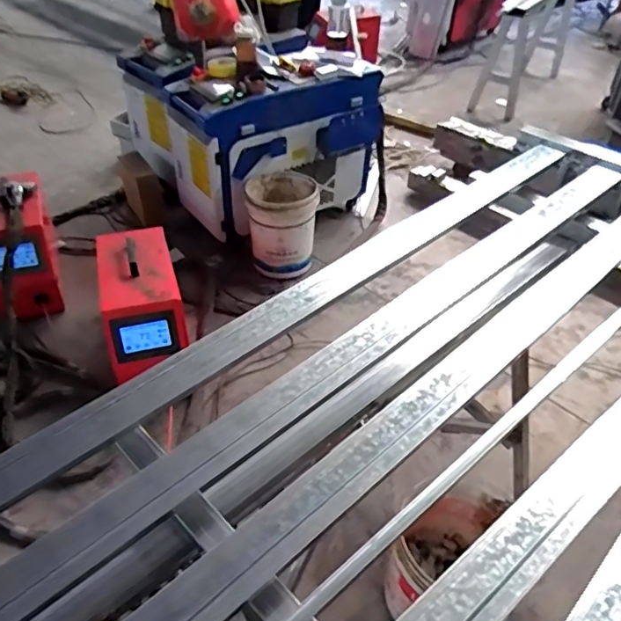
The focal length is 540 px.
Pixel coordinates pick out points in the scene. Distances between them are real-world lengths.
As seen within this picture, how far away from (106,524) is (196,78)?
2146 millimetres

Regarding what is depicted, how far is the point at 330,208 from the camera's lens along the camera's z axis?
9.163 ft

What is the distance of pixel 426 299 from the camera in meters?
1.055

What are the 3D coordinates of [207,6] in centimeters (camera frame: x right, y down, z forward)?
(-39.6, -115.1, 213.3)

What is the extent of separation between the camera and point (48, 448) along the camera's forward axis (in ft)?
2.559

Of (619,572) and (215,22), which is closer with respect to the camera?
(619,572)

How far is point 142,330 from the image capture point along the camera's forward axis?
181.2cm

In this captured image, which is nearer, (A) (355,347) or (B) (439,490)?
(B) (439,490)

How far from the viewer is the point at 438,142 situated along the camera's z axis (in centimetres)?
183.3

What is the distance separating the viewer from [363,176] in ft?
9.231

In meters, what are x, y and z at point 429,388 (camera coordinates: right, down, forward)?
(0.195, 0.129, 0.885)

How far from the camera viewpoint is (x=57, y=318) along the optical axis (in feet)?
7.391

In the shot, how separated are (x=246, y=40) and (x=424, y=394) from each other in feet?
6.078

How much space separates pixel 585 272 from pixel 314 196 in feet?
4.372

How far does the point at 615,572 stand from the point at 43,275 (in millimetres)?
2282

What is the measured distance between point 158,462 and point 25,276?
1.809 metres

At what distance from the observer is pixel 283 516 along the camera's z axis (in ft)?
2.329

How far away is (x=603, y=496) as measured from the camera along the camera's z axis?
749 mm

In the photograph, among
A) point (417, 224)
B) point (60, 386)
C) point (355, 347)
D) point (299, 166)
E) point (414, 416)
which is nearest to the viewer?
point (414, 416)

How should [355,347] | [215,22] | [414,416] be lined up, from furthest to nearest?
1. [215,22]
2. [355,347]
3. [414,416]

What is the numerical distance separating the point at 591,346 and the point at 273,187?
1730 mm

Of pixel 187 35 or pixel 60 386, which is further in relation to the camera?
pixel 187 35

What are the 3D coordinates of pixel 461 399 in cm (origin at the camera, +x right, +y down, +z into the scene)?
(24.3, 14.5, 87.1)
